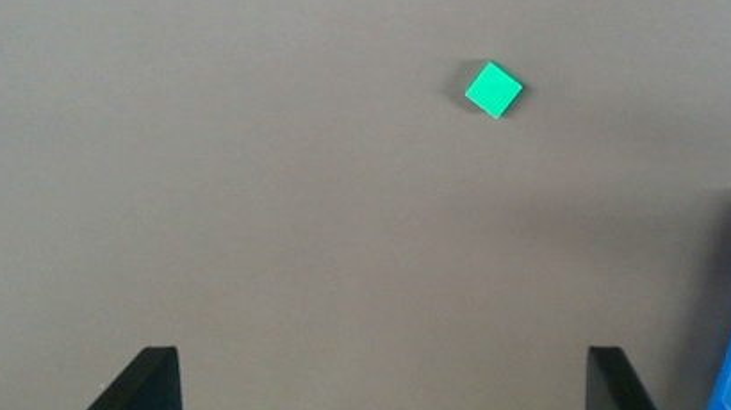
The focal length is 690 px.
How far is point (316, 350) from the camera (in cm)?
68.2
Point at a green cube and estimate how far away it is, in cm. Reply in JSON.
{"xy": [491, 90], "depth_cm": 59.9}
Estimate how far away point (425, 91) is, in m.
0.625
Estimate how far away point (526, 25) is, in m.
0.608
